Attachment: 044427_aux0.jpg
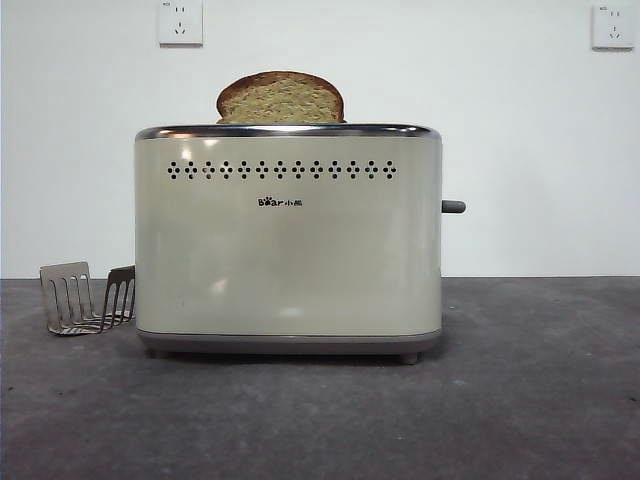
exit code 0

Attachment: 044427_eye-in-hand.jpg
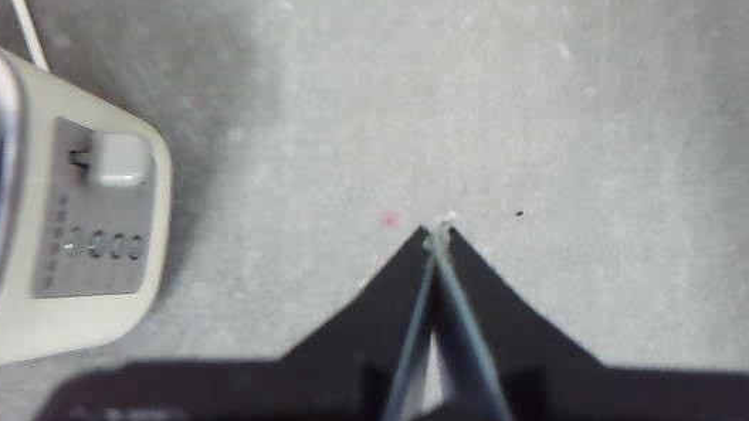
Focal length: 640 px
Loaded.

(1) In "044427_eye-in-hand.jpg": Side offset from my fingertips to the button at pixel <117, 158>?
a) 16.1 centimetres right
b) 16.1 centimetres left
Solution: b) 16.1 centimetres left
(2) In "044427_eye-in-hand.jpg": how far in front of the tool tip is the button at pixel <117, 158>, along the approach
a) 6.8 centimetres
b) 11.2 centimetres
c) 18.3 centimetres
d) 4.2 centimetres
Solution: c) 18.3 centimetres
